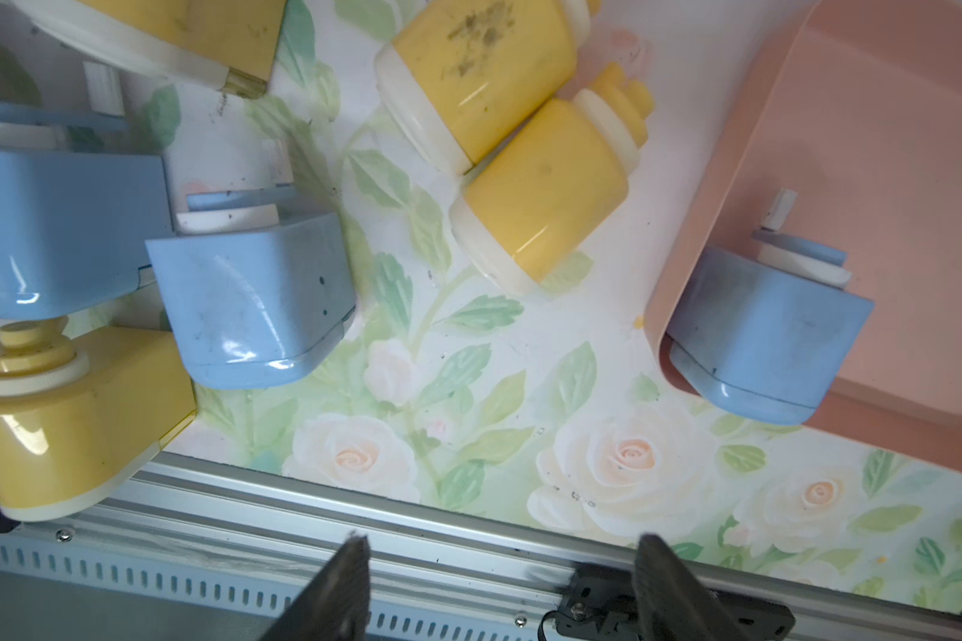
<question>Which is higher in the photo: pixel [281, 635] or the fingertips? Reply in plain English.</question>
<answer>In the photo, the fingertips appear higher than pixel [281, 635].</answer>
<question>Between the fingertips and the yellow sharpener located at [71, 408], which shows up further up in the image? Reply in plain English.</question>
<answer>The yellow sharpener located at [71, 408] is further up in the image.</answer>
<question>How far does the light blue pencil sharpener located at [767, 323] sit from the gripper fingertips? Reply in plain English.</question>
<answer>About 0.141 metres straight-line.</answer>
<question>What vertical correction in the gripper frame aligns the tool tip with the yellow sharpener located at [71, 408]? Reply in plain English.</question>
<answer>Move 0.026 metres down.</answer>
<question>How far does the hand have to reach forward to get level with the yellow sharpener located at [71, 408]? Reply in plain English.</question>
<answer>Approximately 0.083 metres.</answer>
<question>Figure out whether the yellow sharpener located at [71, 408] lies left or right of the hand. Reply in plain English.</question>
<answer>Should be left.</answer>
